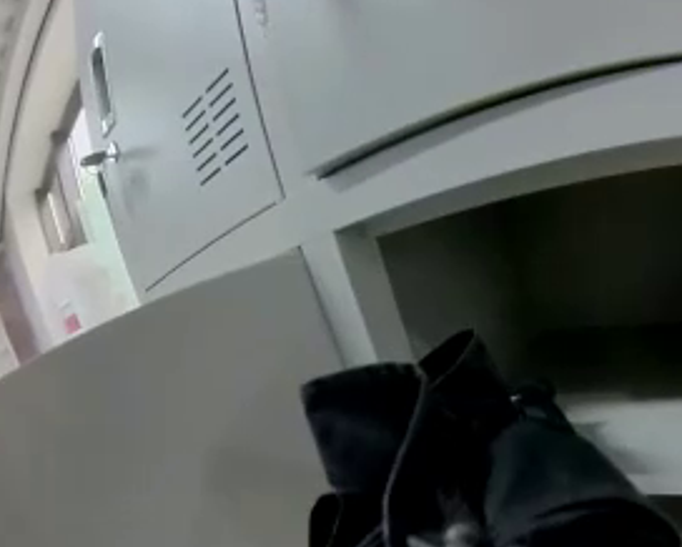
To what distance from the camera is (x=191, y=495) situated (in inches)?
7.69

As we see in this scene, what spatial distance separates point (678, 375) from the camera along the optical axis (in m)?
0.28

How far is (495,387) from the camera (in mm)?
94

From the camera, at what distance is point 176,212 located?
349 millimetres

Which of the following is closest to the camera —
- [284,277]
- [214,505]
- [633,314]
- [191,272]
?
[214,505]

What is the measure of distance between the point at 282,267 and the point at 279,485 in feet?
0.43

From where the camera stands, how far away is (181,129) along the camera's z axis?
1.039 feet

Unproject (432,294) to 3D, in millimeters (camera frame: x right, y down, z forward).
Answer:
(81, 17, 346)

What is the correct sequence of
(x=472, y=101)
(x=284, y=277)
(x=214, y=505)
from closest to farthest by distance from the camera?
1. (x=472, y=101)
2. (x=214, y=505)
3. (x=284, y=277)

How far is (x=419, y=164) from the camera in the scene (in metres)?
0.19

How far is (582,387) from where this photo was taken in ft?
1.11

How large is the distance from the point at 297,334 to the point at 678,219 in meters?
0.51

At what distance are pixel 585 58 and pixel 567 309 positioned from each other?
0.48 meters

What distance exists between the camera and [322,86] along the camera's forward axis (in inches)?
8.12

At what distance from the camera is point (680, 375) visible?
27.3cm

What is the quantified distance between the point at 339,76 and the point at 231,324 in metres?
0.14

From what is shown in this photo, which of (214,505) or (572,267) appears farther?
(572,267)

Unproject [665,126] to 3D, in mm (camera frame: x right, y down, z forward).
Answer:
(111, -66, 112)

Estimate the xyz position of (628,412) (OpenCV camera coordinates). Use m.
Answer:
(0.256, 0.114, 0.261)

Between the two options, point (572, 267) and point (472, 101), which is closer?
point (472, 101)

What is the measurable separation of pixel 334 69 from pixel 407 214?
8.2cm

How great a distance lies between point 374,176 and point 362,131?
0.91 inches

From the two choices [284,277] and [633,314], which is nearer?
[284,277]
